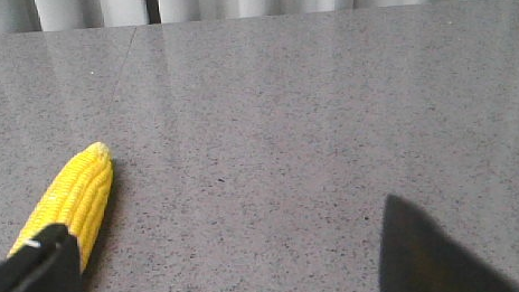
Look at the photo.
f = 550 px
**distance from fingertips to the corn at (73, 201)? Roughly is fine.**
31 cm.

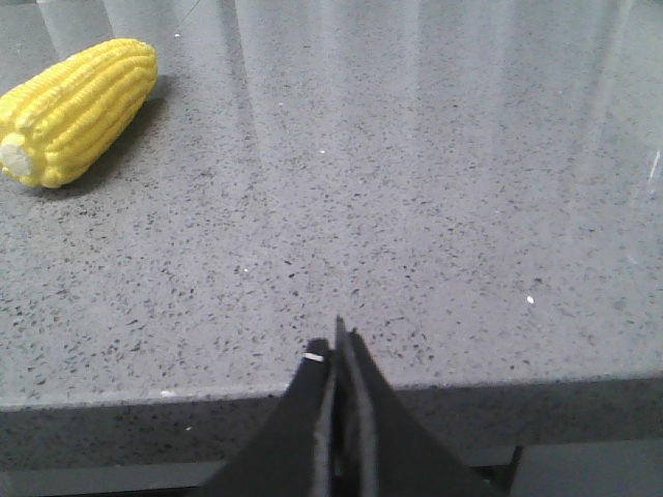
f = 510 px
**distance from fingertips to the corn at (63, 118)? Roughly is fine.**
21 cm.

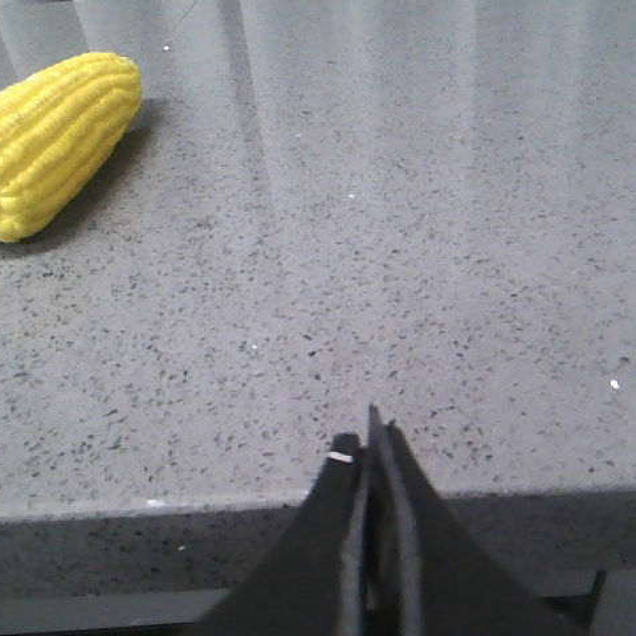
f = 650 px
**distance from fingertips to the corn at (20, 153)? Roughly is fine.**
22 cm.

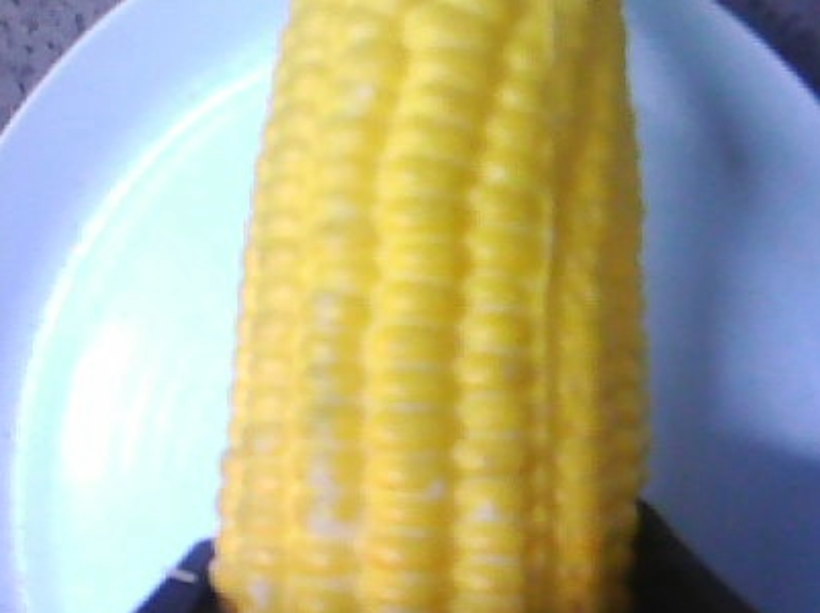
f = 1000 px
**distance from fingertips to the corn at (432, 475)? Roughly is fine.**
3 cm.

